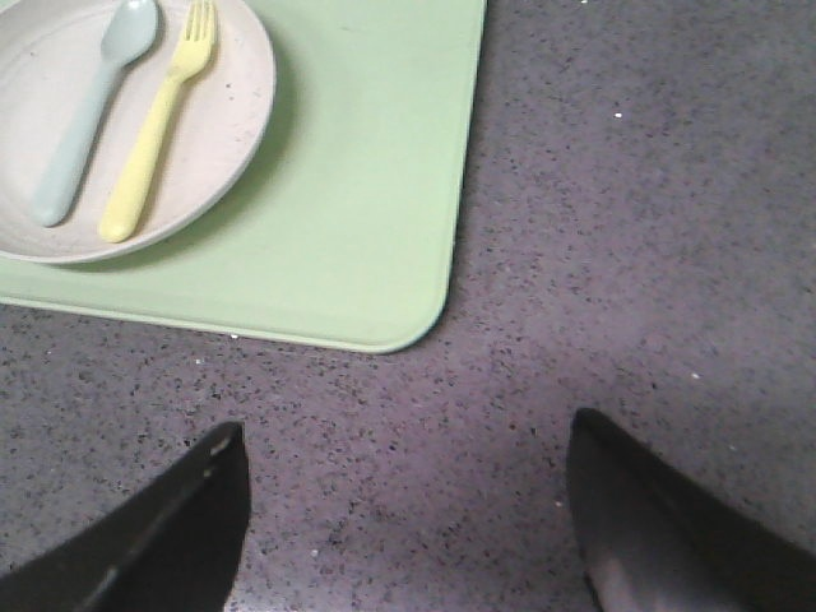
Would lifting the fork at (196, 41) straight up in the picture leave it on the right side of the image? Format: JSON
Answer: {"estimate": "no"}
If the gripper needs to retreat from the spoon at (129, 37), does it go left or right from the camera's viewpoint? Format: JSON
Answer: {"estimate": "right"}
